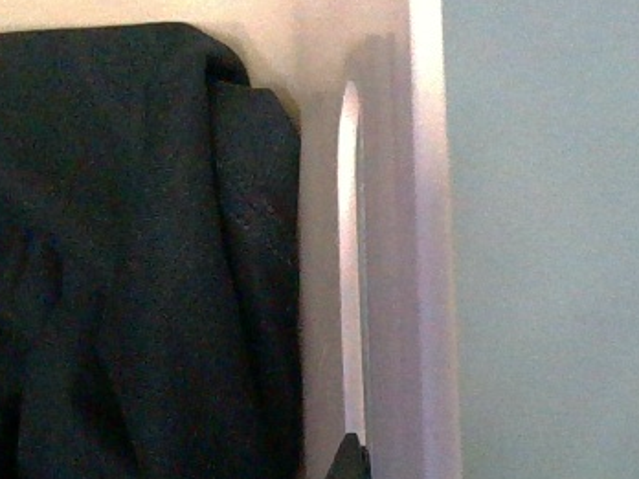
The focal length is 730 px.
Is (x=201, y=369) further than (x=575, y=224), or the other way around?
(x=575, y=224)

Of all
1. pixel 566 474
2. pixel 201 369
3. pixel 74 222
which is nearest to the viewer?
pixel 201 369

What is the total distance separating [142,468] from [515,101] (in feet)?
0.972

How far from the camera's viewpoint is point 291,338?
17.7cm

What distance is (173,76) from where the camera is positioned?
0.624 ft

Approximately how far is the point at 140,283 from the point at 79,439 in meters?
0.049

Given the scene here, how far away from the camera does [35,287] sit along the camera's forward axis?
8.54 inches

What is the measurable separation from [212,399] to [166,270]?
0.103 feet

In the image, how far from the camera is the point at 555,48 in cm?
40.4

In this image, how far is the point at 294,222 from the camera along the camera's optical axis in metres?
0.182

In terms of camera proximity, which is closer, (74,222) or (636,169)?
(74,222)

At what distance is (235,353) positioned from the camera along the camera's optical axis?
0.550 feet

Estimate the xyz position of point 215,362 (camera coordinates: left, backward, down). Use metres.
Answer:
(0.024, -0.165, 0.028)

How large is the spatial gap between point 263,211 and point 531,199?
23.4cm

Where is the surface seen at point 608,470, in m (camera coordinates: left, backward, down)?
(-0.137, -0.343, 0.110)

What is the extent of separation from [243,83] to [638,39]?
290 millimetres

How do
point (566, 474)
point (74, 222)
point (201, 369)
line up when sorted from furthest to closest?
1. point (566, 474)
2. point (74, 222)
3. point (201, 369)

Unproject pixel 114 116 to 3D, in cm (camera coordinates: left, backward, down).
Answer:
(5.7, -20.5, -3.4)

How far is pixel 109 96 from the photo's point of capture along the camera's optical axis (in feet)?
0.675

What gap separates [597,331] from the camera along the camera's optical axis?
1.186ft

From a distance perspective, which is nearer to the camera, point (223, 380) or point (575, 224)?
point (223, 380)

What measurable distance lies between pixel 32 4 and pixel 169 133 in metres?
0.068

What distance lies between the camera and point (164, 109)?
0.186m
